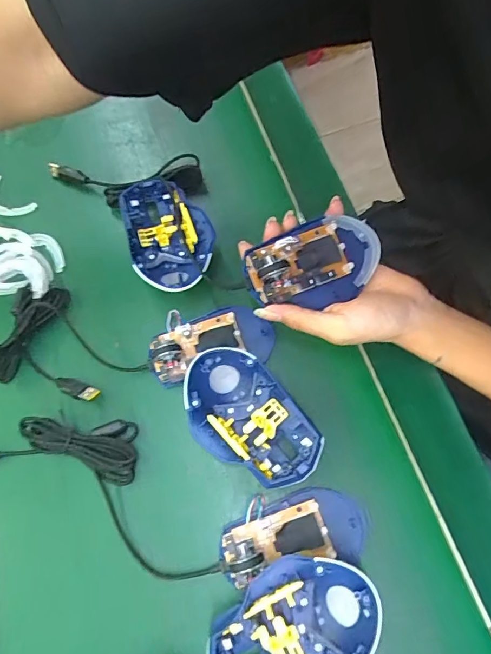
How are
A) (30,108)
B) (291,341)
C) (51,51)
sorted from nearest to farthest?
1. (51,51)
2. (30,108)
3. (291,341)

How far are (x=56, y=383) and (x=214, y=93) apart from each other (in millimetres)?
267

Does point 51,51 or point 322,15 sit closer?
point 322,15

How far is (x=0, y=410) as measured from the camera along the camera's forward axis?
372 millimetres

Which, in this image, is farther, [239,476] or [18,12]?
[239,476]

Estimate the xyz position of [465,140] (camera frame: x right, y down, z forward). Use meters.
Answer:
(0.146, -0.123, 0.282)

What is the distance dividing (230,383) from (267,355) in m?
0.04

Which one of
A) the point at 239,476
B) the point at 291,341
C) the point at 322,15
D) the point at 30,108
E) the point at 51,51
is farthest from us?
the point at 291,341

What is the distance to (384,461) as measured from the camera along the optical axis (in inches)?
14.20

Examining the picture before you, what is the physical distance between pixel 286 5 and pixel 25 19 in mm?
145

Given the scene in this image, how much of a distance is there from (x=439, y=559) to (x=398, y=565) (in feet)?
0.11

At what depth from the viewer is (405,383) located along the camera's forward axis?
0.36 m

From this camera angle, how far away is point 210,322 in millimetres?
381

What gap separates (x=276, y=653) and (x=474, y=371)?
0.835 ft

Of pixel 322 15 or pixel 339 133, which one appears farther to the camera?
pixel 339 133

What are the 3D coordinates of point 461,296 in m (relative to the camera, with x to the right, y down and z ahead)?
(0.207, -0.029, 0.404)

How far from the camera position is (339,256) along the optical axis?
13.62 inches

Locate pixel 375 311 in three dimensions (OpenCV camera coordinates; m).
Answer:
(0.099, -0.011, 0.323)

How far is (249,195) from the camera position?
0.45 m

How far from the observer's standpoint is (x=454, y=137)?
0.28 m

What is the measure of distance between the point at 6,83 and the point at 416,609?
45.8cm

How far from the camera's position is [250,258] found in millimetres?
334

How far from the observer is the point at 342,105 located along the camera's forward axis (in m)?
1.23
